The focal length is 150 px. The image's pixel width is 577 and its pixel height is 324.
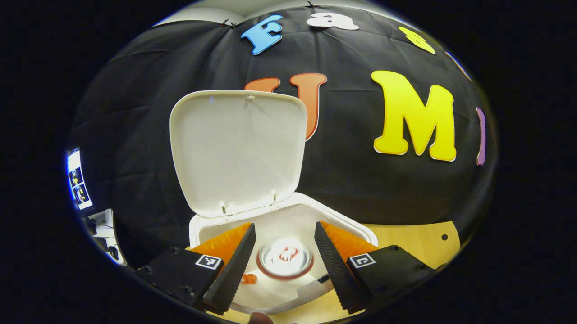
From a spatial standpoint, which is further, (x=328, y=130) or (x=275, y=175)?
(x=328, y=130)

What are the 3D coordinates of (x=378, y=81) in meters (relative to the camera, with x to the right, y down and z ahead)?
(0.269, -0.288, 0.290)

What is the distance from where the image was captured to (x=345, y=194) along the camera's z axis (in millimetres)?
424

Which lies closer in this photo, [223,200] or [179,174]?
[179,174]

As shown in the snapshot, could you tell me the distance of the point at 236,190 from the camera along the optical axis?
7.38 inches

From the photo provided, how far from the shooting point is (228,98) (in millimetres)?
133

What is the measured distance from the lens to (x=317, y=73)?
0.364 metres

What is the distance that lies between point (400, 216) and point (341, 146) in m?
0.377

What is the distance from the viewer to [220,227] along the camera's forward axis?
170mm

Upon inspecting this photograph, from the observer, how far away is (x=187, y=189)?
145 mm

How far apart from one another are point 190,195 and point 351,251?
0.186 meters

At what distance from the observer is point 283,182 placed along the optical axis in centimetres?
23.1

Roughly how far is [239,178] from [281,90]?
38.9 centimetres

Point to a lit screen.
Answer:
(76, 180)

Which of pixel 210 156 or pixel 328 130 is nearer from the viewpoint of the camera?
pixel 210 156

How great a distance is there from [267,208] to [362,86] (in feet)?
1.449

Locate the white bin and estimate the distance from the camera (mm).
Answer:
(356, 227), 154 mm

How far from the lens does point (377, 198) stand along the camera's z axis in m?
0.388

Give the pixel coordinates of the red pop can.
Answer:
[284,262]

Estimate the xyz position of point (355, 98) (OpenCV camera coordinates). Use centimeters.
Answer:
(19.6, -22.6, 34.3)
